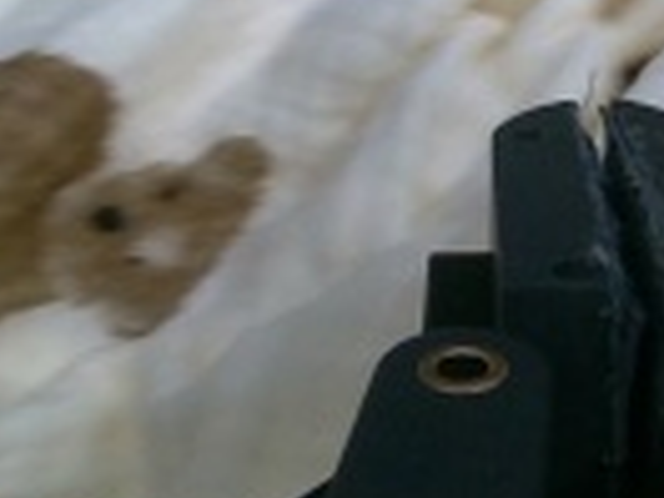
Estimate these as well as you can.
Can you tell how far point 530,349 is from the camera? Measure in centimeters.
7.5cm
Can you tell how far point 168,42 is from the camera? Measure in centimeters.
18.9cm
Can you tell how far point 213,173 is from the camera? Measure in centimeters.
18.4cm
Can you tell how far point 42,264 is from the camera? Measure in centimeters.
17.1cm
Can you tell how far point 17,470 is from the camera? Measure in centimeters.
16.2cm
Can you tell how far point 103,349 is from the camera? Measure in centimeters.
17.0cm
